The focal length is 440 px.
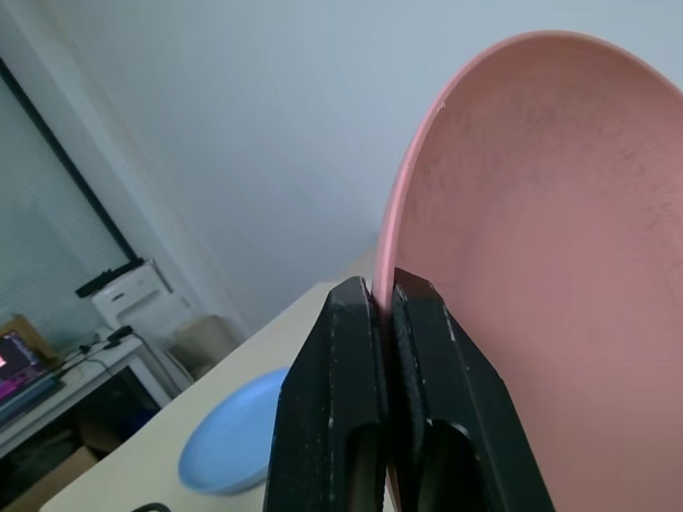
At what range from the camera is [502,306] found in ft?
0.406

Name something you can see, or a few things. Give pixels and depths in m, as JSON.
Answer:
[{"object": "pink plate", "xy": [539, 215], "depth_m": 0.141}]

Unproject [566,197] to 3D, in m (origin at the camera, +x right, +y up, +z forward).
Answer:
(0.076, 0.020, 0.150)

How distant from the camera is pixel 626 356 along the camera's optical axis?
0.145 meters

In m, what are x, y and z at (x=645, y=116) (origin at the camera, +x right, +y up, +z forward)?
(0.113, 0.052, 0.165)

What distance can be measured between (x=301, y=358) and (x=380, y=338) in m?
0.013

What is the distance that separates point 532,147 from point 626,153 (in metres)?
0.049

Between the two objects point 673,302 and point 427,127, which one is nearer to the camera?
point 427,127

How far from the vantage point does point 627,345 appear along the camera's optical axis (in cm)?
14.7

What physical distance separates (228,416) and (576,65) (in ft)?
1.887

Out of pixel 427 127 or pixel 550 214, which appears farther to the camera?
pixel 550 214

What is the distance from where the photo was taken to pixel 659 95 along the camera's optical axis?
163 millimetres

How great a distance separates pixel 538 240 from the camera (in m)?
0.138

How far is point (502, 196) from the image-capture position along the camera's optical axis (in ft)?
0.440

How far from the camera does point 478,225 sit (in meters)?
0.126

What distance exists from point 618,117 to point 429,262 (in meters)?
0.108

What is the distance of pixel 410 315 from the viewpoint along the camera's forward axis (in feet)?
0.242
